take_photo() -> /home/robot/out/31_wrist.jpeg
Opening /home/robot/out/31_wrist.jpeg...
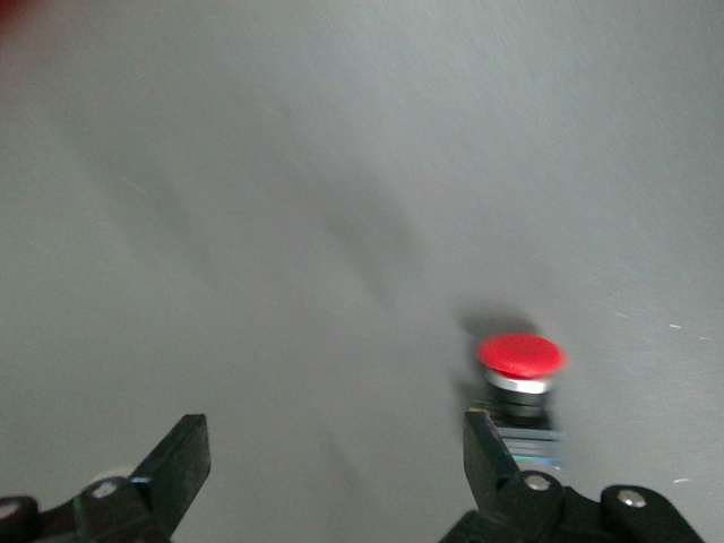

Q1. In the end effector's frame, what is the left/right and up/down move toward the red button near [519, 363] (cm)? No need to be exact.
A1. Roughly 9 cm to the right and 1 cm up.

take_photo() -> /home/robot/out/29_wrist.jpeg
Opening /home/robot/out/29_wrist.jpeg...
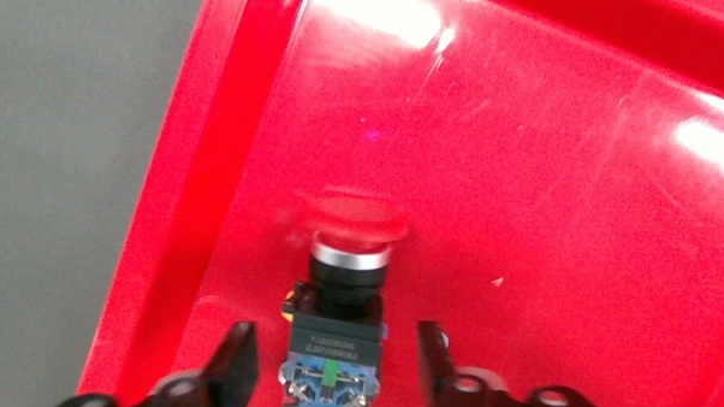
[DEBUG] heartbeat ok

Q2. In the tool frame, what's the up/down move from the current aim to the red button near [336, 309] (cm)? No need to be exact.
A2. It's 2 cm up.

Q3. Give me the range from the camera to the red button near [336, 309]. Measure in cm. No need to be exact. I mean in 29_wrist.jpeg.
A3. It's about 16 cm away.

